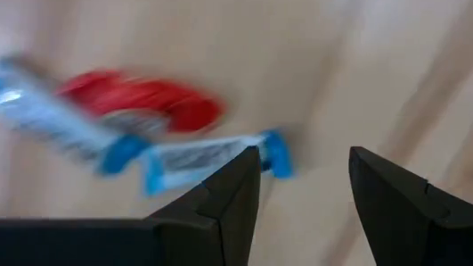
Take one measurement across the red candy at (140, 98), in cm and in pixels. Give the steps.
True size ≈ 9.1 cm
Edge pixels: (67, 83), (220, 116)
Apparent size = √((220 − 67)² + (116 − 83)²) = 157 px
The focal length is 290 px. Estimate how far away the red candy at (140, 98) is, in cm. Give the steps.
Distance = focal length × true size ÷ apparent size = 290 × 9.1 ÷ 157 = 16.8 cm
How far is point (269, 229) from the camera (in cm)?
19.6
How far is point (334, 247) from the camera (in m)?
0.200
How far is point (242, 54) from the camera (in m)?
0.164
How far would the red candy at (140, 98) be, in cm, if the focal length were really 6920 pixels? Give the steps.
Distance = focal length × true size ÷ apparent size = 6920 × 9.1 ÷ 157 = 401.1 cm
